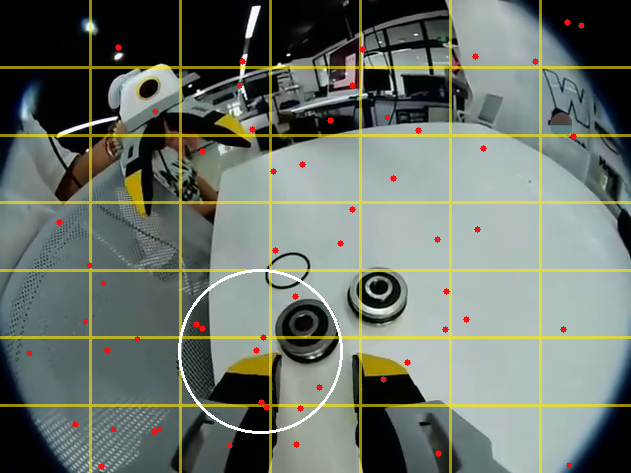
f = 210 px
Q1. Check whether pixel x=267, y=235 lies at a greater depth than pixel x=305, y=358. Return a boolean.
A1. true

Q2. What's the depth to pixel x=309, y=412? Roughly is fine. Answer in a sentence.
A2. Pixel x=309, y=412 appears at a camera distance of 0.10 m.

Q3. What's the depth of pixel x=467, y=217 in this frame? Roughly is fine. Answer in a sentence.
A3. Pixel x=467, y=217 appears at a camera distance of 0.20 m.

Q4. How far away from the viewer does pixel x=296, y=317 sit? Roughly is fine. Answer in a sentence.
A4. From the viewpoint of this photo, pixel x=296, y=317 is 0.13 m away.

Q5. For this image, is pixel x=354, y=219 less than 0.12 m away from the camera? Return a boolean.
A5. false

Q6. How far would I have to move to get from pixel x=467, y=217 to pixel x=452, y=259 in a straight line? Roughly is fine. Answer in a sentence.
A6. The vector from pixel x=467, y=217 to pixel x=452, y=259 has a length of 0.08 m.

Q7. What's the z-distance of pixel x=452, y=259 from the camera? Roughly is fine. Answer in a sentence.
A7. The distance between the lens and pixel x=452, y=259 is 0.17 m.

